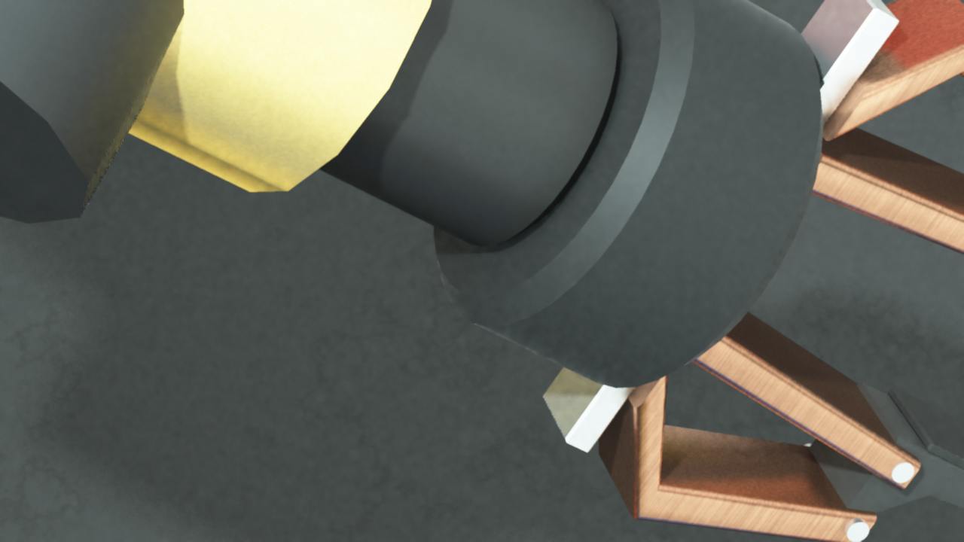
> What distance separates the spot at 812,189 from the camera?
Looks like 22.7 in.
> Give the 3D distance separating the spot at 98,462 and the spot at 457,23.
Best guess: 13.9 in.
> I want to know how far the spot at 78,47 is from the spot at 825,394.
It's about 7.4 in.
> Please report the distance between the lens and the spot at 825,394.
That's 24.5 in.
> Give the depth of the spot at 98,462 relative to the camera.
Close to 34.5 in.
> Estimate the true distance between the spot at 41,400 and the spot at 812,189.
My estimate is 14.1 in.
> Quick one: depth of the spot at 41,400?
34.8 in from the camera.
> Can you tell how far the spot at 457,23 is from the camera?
Close to 21.7 in.
